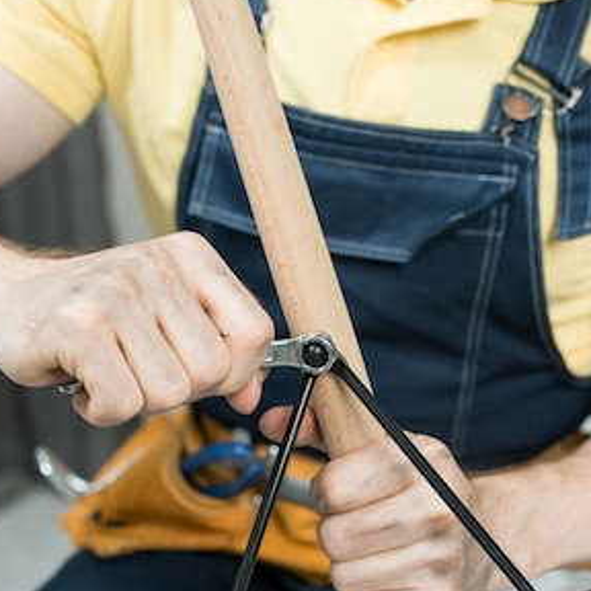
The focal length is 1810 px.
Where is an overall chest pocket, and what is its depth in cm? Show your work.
Location: (366, 187)
Opposite edges: (193, 179), (509, 191)
Size in the image = √((509 - 193)² + (191 - 179)²) = 316 px
True size ≈ 20.7 cm
Distance = focal length × true size / size in the image = 1810 × 20.7 / 316 = 118.6 cm
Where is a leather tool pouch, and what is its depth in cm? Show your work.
Location: (183, 509)
Opposite edges: (93, 483), (314, 530)
Size in the image = √((314 - 93)² + (530 - 483)²) = 226 px
True size ≈ 16.0 cm
Distance = focal length × true size / size in the image = 1810 × 16.0 / 226 = 128.1 cm
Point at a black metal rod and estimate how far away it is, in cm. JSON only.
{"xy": [522, 581], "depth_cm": 88.2}
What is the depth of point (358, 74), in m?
1.190
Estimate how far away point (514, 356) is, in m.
1.248
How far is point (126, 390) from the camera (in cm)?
87.6
